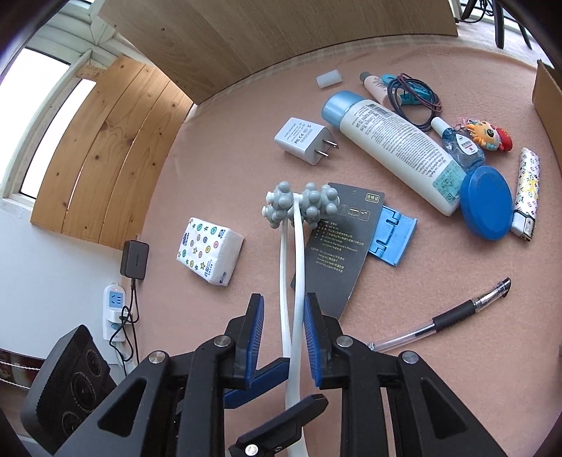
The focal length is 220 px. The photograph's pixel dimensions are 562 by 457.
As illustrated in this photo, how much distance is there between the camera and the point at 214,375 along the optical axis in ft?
0.199

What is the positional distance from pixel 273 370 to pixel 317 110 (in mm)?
246

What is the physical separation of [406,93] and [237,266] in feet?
0.794

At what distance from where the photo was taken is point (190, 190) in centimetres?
30.0

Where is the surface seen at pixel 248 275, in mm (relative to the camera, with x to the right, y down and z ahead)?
(-31, 30, 203)

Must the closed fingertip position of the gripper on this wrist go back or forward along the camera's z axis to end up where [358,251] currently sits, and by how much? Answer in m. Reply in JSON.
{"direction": "forward", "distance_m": 0.020}

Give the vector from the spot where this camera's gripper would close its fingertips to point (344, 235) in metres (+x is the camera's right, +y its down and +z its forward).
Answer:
(0.045, -0.042, 0.028)

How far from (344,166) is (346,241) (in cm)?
6.8

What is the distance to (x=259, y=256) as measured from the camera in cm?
20.1

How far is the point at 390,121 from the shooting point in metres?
0.132

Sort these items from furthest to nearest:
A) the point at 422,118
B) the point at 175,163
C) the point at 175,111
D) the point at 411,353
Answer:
the point at 175,111, the point at 175,163, the point at 422,118, the point at 411,353

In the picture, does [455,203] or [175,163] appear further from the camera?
[175,163]

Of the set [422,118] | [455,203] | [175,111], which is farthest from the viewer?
[175,111]

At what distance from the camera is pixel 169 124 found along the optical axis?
39.8 centimetres

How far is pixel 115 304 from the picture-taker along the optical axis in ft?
1.129

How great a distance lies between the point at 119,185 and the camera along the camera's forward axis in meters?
0.335

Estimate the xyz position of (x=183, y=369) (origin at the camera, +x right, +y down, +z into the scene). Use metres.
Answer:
(-0.038, 0.048, 0.066)

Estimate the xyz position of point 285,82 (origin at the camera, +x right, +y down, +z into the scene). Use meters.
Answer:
(0.004, -0.236, 0.254)

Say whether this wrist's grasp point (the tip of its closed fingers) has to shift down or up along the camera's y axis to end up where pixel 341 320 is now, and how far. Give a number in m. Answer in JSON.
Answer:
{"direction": "down", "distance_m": 0.019}

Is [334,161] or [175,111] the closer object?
[334,161]

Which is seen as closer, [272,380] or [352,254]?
[272,380]

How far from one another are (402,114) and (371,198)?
8.0 centimetres

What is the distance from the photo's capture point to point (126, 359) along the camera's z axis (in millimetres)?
319

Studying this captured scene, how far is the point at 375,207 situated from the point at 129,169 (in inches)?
17.73

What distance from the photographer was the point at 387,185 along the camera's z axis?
15.1 centimetres

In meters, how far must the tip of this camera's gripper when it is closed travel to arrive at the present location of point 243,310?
0.082

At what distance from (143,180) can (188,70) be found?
25.3 centimetres
